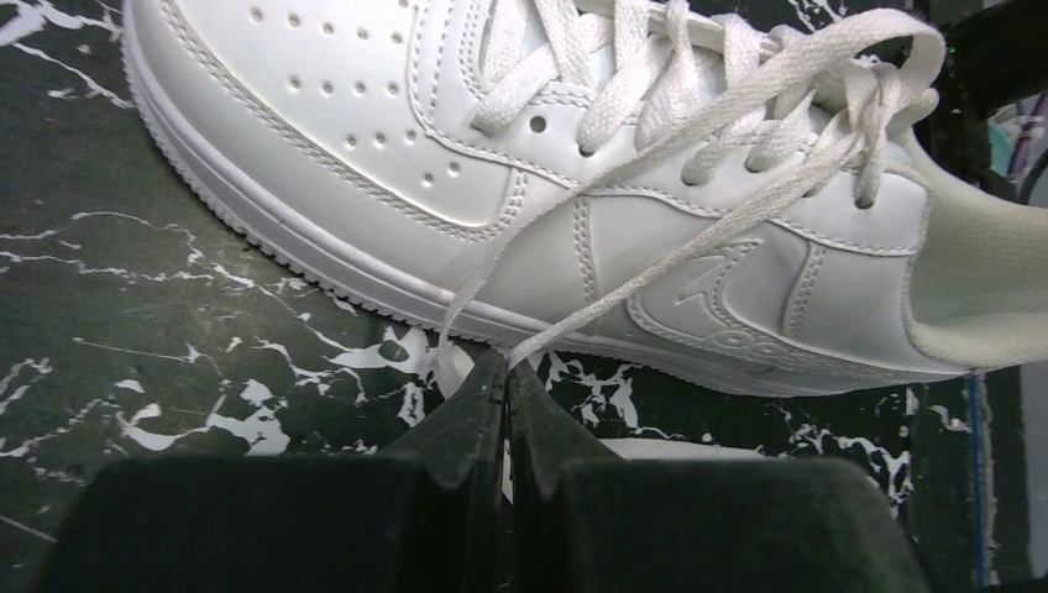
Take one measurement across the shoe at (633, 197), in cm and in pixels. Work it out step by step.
True span ≈ 23.8 cm
Opposite edges: (203, 197), (993, 197)
Span in pixels = 993 − 203 = 790 px
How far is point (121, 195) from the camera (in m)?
0.146
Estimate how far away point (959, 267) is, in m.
0.177
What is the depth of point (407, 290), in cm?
14.9
